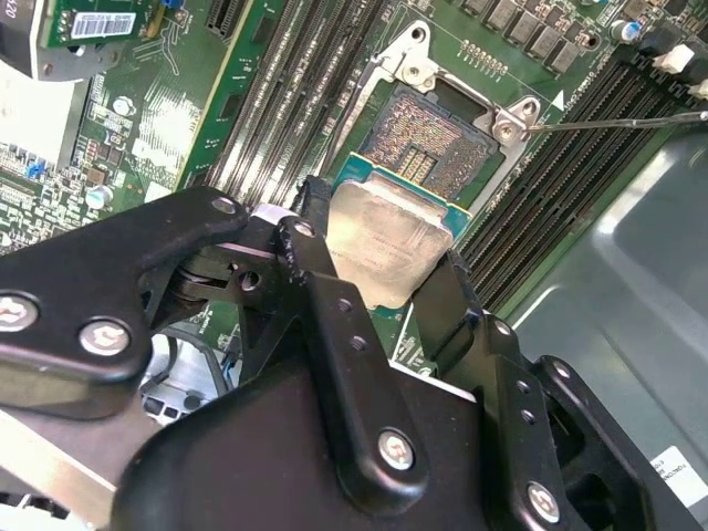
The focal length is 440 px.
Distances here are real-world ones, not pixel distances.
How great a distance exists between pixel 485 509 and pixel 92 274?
0.234 ft

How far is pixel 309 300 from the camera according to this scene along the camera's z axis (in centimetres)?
8.5

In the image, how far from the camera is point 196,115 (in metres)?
0.185

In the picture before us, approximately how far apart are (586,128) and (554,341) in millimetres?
96

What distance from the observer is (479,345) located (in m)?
0.111

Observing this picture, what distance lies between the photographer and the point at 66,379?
54mm

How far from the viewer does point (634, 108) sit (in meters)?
0.181

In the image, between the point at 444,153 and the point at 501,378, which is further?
the point at 444,153

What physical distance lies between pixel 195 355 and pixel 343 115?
0.567ft

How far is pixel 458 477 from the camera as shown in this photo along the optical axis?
0.234 feet

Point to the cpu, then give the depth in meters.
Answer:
(387, 238), 0.142 meters

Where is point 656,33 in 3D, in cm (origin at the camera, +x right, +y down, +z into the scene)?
(11.2, -8.4, 15.9)

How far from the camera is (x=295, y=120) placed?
0.184 metres

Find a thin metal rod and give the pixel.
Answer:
[620,120]

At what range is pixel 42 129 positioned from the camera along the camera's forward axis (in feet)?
0.584

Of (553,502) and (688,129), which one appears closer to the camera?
(553,502)

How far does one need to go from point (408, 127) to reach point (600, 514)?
147mm

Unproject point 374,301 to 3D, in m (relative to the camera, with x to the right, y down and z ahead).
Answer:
(0.008, 0.014, 0.158)

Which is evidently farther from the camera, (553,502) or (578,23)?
(578,23)
